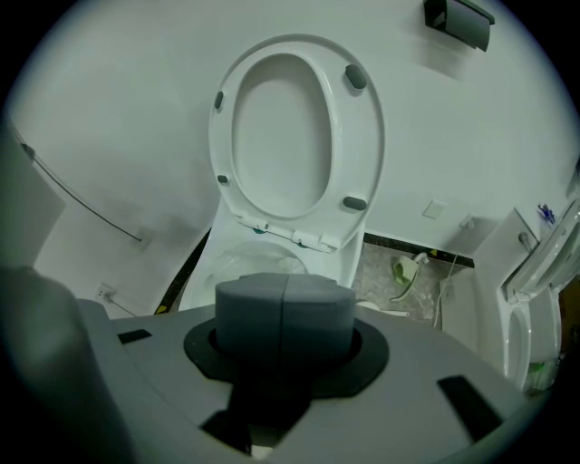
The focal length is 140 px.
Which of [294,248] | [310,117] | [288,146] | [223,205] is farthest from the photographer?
[223,205]

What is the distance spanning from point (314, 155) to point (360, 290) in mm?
677

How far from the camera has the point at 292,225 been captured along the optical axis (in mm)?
327

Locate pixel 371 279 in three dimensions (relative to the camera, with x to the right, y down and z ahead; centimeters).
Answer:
(43.8, 27.4, 65.3)

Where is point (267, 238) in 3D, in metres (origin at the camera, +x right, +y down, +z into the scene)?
(-0.063, 0.028, 0.385)

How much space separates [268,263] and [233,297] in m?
0.394

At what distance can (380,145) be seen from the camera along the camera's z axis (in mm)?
152

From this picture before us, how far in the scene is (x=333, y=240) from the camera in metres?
0.287

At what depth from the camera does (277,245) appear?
14.82 inches

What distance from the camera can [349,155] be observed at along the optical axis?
7.05 inches

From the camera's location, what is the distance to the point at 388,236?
0.692m

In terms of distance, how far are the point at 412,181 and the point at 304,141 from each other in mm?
523

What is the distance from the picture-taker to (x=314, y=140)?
0.710ft

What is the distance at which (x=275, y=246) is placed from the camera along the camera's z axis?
1.257ft

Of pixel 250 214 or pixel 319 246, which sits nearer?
pixel 319 246

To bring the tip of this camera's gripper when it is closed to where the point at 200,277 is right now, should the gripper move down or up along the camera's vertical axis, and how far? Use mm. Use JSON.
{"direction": "down", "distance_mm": 85}

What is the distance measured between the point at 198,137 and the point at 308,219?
86.9cm

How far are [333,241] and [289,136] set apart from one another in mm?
232

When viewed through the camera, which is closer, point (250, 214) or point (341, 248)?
point (341, 248)

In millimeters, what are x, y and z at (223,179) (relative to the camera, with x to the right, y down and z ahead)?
(-172, -126, 321)

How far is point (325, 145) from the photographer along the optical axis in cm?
20.8

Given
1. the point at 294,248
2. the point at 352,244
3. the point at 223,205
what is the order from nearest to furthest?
the point at 352,244
the point at 294,248
the point at 223,205

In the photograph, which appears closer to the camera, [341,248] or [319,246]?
[341,248]

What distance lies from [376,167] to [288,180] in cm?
17.3

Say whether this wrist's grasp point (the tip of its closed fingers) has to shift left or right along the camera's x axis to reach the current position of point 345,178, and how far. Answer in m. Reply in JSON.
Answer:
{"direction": "right", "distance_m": 0.095}

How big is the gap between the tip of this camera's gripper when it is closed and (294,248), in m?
0.248

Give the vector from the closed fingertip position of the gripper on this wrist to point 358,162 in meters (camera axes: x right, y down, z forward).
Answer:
(0.108, -0.151, 0.073)
